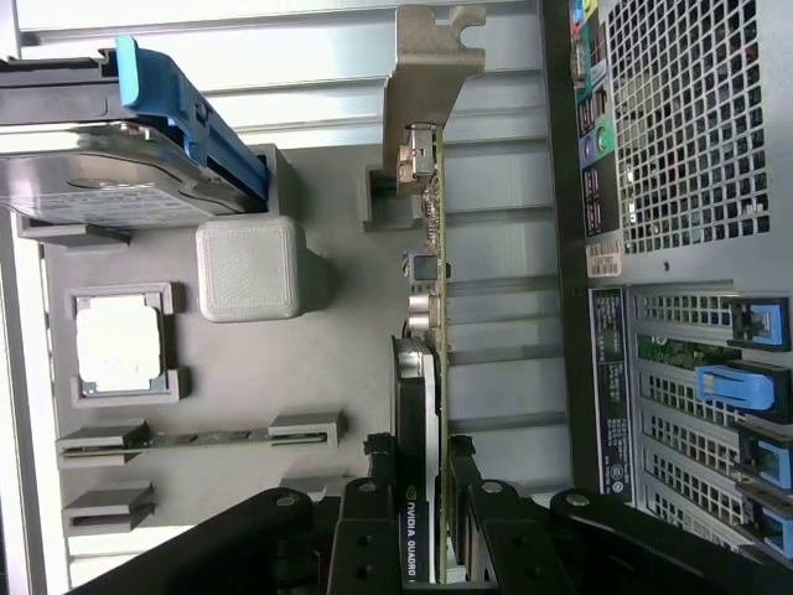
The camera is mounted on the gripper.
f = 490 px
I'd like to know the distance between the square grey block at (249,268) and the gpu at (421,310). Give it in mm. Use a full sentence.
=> The square grey block at (249,268) and the gpu at (421,310) are 56 millimetres apart.
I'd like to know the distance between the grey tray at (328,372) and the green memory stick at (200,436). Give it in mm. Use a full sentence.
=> The grey tray at (328,372) and the green memory stick at (200,436) are 78 millimetres apart.
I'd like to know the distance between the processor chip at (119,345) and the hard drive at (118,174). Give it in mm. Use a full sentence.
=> The processor chip at (119,345) and the hard drive at (118,174) are 134 millimetres apart.
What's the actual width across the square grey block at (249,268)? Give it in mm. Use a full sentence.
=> The square grey block at (249,268) measures 28 millimetres across.
